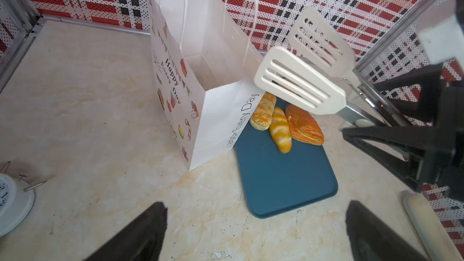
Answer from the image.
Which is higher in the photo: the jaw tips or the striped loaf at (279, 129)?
The striped loaf at (279, 129)
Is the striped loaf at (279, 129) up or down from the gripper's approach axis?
Down
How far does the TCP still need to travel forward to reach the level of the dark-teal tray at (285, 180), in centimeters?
Approx. 28.1 centimeters
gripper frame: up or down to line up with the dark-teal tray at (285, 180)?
Down
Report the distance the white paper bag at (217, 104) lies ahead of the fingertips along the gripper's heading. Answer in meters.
Approx. 0.161 meters
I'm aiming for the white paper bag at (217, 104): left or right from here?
Left
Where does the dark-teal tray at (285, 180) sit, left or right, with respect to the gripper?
Right
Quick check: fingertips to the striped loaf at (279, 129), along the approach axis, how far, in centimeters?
Approx. 36.3 centimeters
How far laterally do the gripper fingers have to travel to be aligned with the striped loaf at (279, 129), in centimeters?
Right 6.9 centimeters
